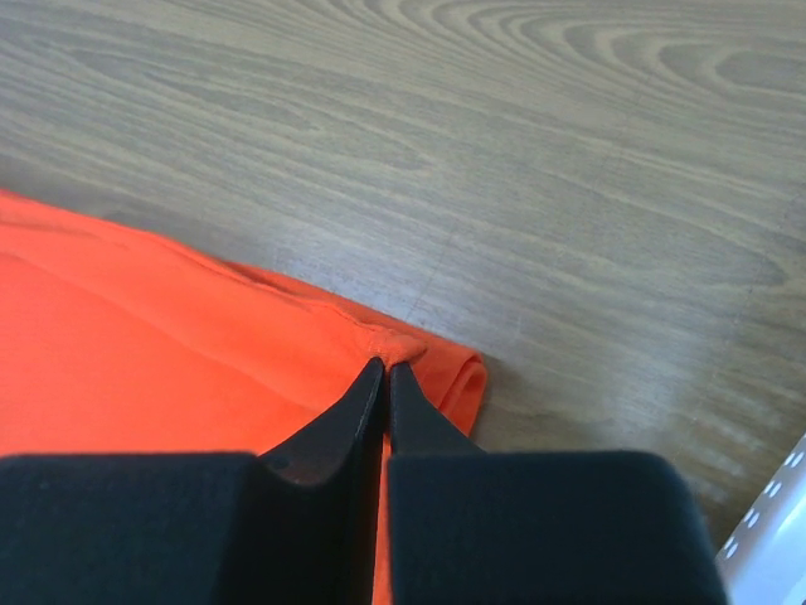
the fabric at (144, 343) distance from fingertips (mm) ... 184
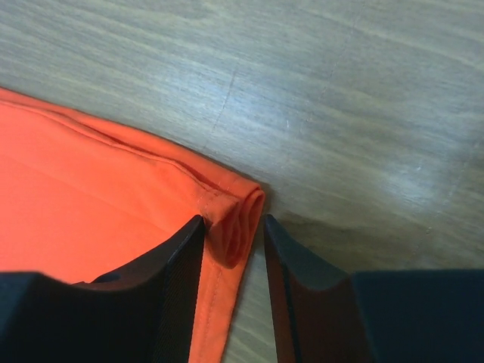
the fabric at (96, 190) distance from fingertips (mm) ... 105
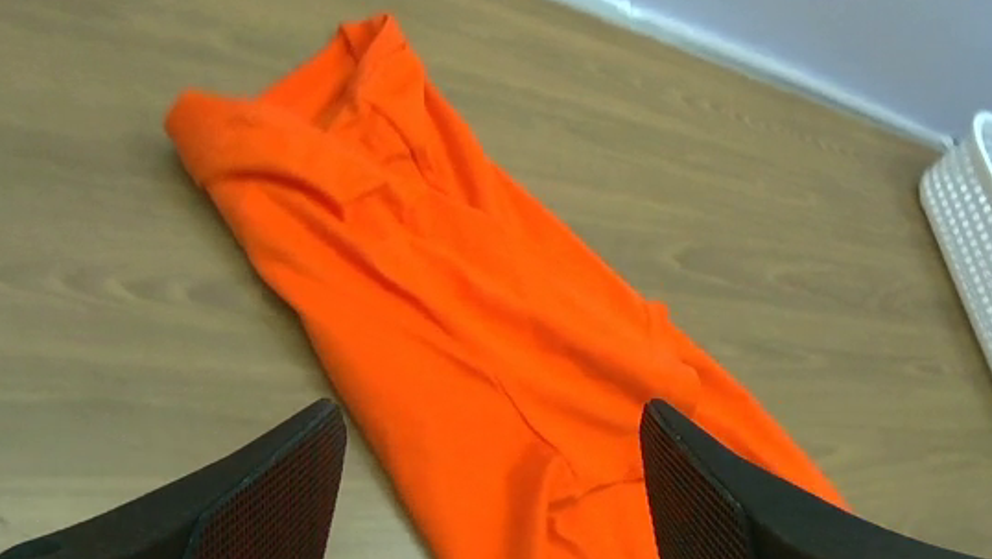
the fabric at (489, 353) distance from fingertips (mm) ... 252
